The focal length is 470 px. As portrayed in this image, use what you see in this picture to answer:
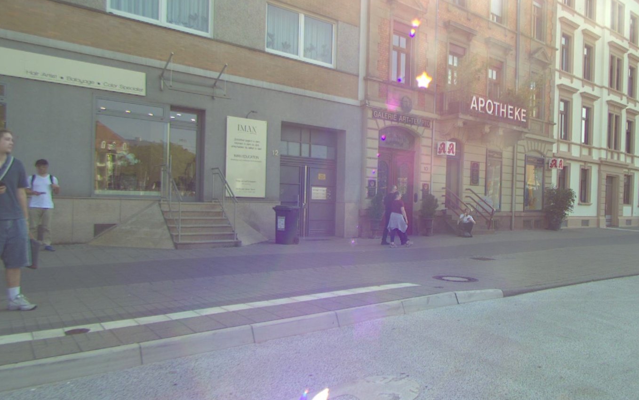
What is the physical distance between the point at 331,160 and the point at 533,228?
11939mm

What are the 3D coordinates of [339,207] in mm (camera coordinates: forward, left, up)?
(16229, -719, -251)

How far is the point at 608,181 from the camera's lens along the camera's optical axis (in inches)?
1055

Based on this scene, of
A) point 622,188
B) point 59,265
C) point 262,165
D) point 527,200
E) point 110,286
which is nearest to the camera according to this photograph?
point 110,286

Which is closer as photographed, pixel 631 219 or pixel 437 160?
pixel 437 160

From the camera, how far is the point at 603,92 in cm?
2661

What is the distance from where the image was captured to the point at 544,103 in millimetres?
23669

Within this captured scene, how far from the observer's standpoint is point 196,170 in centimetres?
1340

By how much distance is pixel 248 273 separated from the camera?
26.4 feet

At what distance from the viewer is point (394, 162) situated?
17.4 metres

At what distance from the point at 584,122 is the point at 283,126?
2046 cm

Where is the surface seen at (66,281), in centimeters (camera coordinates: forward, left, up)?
(708, 364, -114)

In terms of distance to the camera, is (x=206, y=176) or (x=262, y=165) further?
(x=262, y=165)

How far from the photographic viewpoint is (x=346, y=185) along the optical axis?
16004mm

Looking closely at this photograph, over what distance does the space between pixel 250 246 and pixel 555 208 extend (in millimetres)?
17135

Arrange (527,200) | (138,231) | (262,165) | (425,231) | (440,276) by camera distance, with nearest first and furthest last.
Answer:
(440,276) < (138,231) < (262,165) < (425,231) < (527,200)

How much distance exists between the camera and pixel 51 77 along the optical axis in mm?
11165

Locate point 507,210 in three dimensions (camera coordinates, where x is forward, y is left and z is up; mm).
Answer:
(21128, -8734, -485)

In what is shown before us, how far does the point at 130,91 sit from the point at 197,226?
367 centimetres

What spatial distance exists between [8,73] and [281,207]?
6746mm

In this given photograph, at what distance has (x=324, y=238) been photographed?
15.2 meters

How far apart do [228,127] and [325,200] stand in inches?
171

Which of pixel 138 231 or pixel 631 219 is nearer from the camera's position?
pixel 138 231
